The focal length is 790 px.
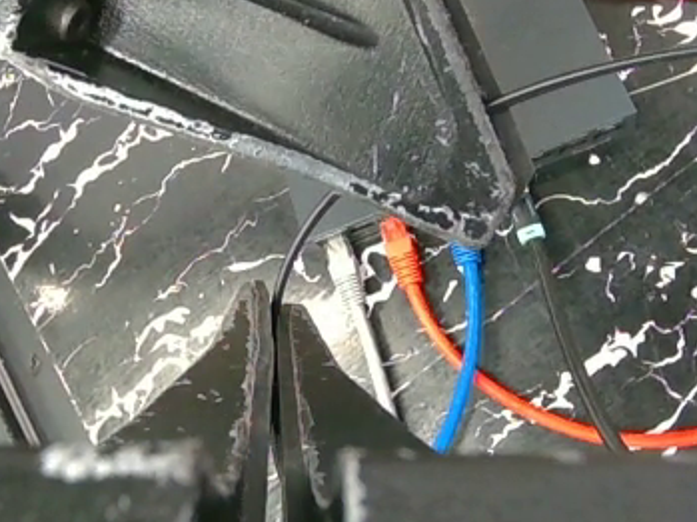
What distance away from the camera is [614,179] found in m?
0.360

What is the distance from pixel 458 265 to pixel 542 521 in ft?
1.123

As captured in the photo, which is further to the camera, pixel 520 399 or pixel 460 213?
pixel 520 399

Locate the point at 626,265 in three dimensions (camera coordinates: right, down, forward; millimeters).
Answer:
(120, 1, 352)

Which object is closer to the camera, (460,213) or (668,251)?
(460,213)

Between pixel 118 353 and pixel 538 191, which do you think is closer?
pixel 538 191

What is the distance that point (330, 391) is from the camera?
3.88 inches

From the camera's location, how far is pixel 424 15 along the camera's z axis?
0.104 metres

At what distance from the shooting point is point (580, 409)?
34.6 cm

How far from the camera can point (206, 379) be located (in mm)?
103

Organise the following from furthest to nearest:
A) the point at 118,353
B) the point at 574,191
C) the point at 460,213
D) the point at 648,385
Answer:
the point at 118,353 → the point at 574,191 → the point at 648,385 → the point at 460,213

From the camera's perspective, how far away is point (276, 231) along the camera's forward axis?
1.333 feet

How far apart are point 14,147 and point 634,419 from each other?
0.381 metres

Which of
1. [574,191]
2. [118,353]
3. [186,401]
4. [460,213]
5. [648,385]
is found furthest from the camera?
[118,353]

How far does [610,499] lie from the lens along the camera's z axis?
0.034m

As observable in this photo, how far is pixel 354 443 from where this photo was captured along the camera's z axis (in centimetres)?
8.5

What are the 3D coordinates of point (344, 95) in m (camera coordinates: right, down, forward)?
(-0.001, -0.024, 0.112)

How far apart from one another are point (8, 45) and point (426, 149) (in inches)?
2.40

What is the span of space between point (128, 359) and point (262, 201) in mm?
112

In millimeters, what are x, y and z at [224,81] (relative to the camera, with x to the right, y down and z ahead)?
(-19, -27, 115)

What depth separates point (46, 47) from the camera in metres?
0.110

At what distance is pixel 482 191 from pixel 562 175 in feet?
0.875
